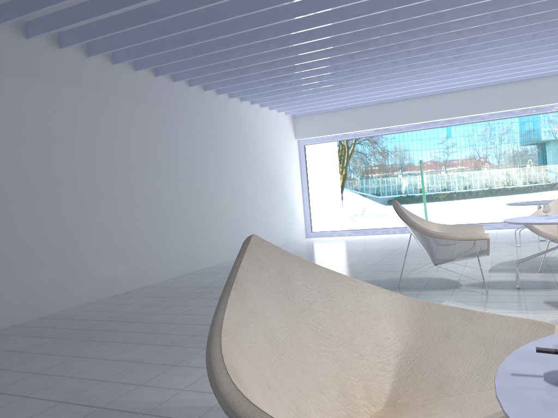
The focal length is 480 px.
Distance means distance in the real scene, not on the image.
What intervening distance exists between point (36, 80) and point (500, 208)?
28.5ft

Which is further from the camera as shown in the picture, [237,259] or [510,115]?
[510,115]

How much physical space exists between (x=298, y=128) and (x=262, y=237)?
8.80 ft

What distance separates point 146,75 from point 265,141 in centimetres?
306

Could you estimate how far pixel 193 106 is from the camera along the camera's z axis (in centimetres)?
655

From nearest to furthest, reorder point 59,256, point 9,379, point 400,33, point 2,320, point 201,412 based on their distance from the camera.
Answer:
1. point 201,412
2. point 9,379
3. point 2,320
4. point 59,256
5. point 400,33

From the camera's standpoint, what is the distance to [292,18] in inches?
170

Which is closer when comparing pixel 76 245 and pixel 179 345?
pixel 179 345

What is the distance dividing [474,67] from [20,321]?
6.46 metres

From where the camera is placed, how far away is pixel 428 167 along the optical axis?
10.4 meters

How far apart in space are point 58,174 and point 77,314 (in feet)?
4.28

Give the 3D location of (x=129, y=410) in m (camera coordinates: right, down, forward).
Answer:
(-0.64, 0.87, 2.09)

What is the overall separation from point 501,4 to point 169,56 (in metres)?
3.41

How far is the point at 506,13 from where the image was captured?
4.85 metres

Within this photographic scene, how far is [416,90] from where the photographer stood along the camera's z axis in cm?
828

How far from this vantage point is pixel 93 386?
7.94 feet

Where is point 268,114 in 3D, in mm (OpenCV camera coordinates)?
(-190, -1692, 8646)

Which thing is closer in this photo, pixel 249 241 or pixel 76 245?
pixel 249 241

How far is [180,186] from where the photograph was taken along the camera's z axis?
243 inches

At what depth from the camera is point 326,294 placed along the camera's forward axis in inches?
57.7

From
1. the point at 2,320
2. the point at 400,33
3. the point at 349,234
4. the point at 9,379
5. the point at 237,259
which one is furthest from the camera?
the point at 349,234

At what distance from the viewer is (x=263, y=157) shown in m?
8.35

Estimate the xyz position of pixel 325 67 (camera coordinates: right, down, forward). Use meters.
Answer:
(0.61, -1.87, 6.41)
